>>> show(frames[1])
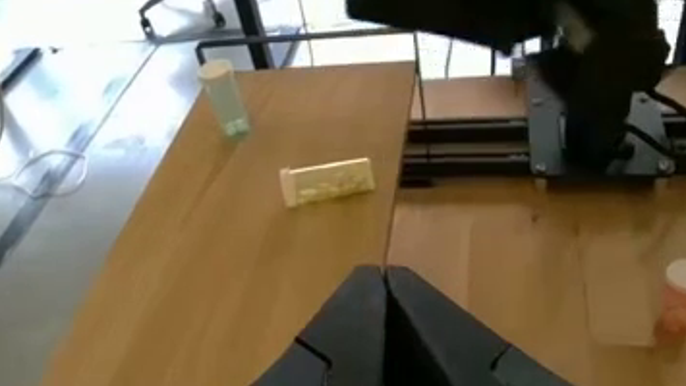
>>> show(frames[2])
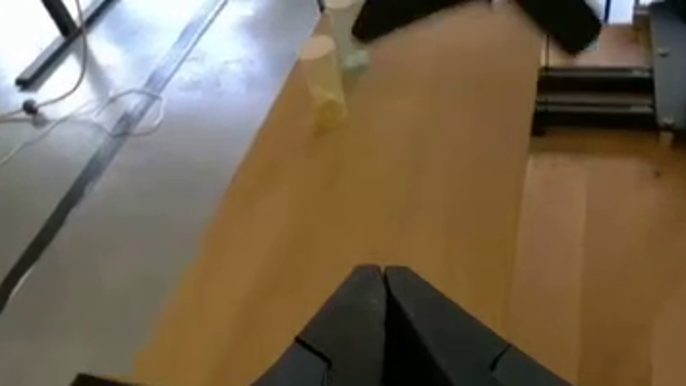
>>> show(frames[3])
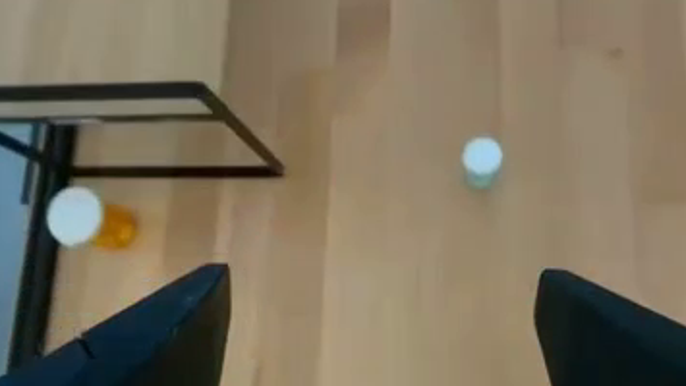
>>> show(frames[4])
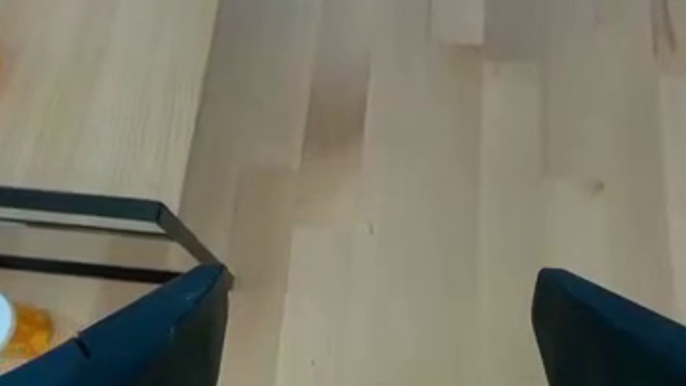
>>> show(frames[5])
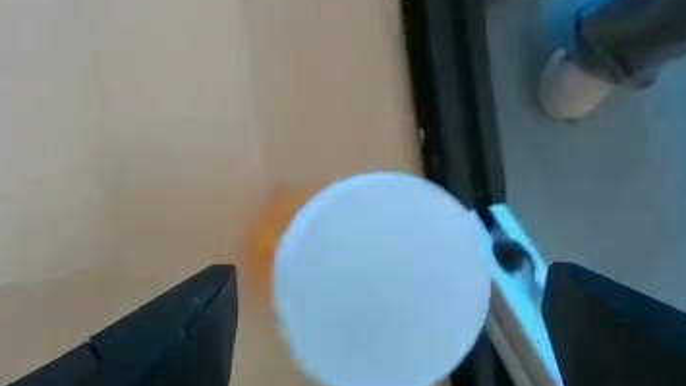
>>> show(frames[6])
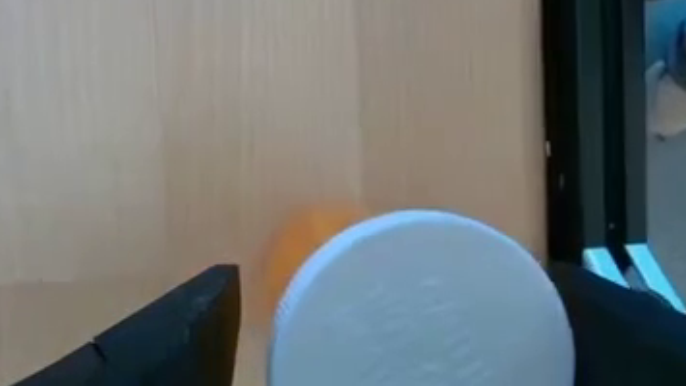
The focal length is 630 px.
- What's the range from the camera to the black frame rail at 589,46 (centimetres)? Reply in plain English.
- The scene depth at the black frame rail at 589,46 is 15.9 cm.
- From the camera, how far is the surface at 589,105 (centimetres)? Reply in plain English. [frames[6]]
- From where the picture was taken, the surface at 589,105 is about 16.1 cm away.
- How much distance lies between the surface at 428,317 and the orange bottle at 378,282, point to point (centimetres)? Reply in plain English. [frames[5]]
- The 3D distance between the surface at 428,317 and the orange bottle at 378,282 comes to 1.3 cm.
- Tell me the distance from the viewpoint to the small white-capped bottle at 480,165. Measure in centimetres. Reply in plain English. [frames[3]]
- The small white-capped bottle at 480,165 is at a depth of 44.3 cm.
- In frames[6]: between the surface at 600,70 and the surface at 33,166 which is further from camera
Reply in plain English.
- Comparing the surface at 33,166 and the surface at 600,70, the more distant object is the surface at 600,70.
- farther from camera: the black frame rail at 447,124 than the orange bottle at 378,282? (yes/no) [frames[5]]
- yes
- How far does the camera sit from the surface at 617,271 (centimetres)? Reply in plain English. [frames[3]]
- The surface at 617,271 has a depth from the camera of 46.7 cm.
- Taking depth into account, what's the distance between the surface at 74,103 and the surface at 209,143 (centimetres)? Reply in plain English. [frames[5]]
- As the crow flies, the surface at 74,103 to the surface at 209,143 is 3.8 cm.
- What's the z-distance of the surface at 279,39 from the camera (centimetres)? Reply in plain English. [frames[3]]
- Looking through the camera, the surface at 279,39 is about 56.3 cm away.
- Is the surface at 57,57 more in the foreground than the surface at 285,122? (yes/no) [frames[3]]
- yes
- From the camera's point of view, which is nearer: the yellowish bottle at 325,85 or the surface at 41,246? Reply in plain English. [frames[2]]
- Looking at the yellowish bottle at 325,85 and the surface at 41,246, the camera sits closer to the yellowish bottle at 325,85.
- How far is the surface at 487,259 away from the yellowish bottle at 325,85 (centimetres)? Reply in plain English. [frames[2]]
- distance from the surface at 487,259 to the yellowish bottle at 325,85 is roughly 19.0 cm
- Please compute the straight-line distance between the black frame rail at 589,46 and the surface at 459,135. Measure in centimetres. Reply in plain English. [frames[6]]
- Measured in 3D, the distance from the black frame rail at 589,46 to the surface at 459,135 is 4.1 cm.
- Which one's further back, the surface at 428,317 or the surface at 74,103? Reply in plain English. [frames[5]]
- Measured from the camera, the farther of the surface at 428,317 and the surface at 74,103 is the surface at 74,103.
